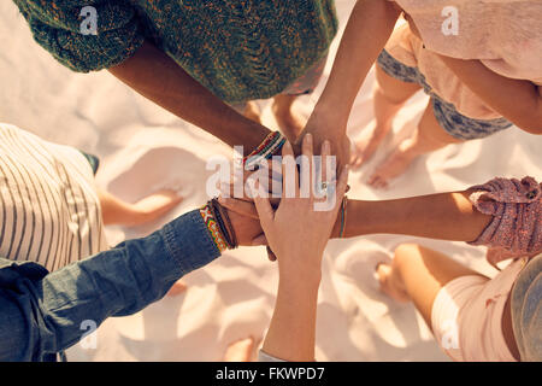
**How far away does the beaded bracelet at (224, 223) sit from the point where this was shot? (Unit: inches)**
30.4 in.

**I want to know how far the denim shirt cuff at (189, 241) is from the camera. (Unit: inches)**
28.8 in.

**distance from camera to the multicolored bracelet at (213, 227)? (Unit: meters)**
0.755 m.

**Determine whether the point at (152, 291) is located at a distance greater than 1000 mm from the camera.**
No.

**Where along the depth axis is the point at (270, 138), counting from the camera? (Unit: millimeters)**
767 mm.

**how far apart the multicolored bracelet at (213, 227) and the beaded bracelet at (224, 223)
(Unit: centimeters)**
2.3 cm.

